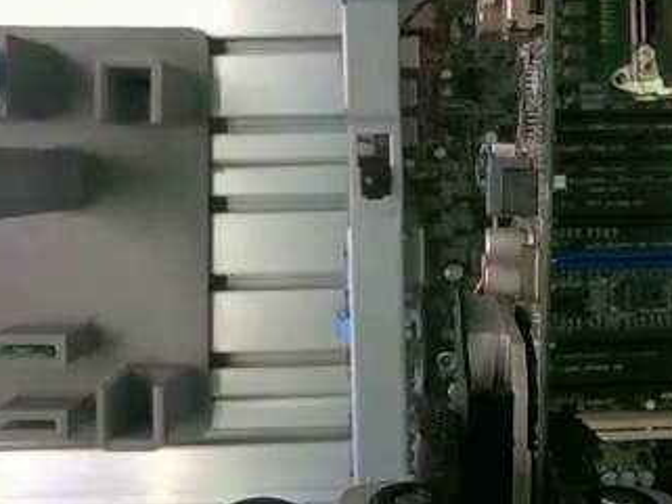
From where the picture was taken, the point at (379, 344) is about 0.26 m away.
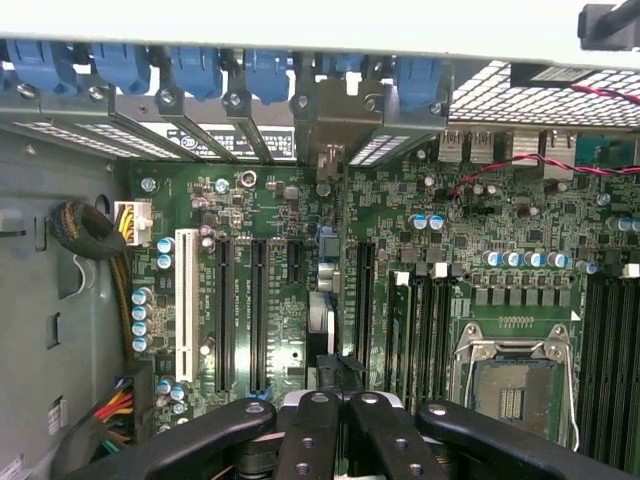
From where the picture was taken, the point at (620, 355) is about 0.24 m away.
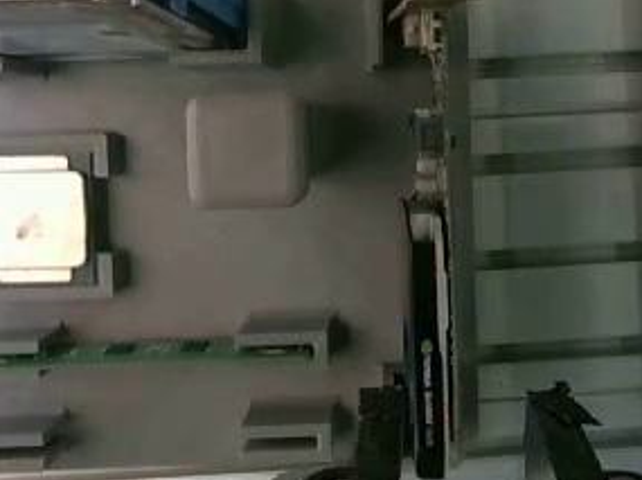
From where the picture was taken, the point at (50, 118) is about 0.37 m away.
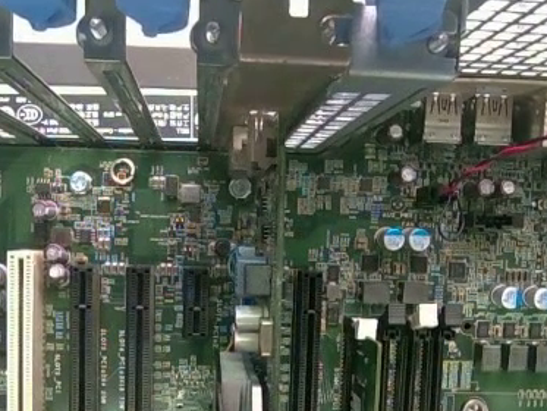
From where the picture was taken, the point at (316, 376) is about 0.21 m away.
